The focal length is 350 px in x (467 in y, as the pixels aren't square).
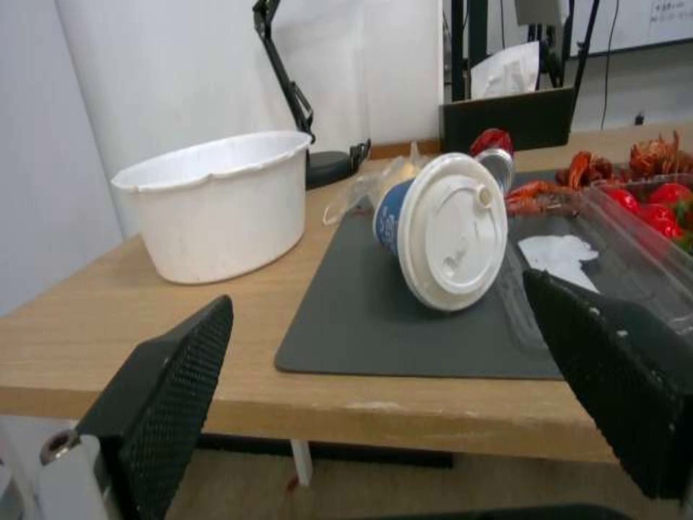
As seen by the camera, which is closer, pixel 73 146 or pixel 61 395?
pixel 61 395

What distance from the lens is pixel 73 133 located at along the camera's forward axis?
2.858ft

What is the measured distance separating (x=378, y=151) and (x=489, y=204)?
54.6 cm

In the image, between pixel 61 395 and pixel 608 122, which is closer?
pixel 61 395

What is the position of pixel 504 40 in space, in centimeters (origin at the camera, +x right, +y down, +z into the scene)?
(104.8, -110.4, 229.7)

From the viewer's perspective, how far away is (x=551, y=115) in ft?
2.098

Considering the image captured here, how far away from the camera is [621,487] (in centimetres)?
96.6

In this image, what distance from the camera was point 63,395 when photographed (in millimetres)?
284

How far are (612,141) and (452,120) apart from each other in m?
0.284

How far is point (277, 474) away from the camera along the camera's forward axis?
116.3cm

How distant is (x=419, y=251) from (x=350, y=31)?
61.9cm

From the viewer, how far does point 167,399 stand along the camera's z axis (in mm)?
82

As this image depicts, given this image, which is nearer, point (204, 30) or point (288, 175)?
point (288, 175)

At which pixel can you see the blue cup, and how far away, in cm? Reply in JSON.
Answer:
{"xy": [441, 227], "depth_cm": 25.2}

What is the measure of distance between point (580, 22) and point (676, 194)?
2.393 metres

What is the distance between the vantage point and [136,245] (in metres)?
0.527

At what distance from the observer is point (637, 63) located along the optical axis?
7.536 ft

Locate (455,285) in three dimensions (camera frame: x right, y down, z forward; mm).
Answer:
(81, 12, 259)
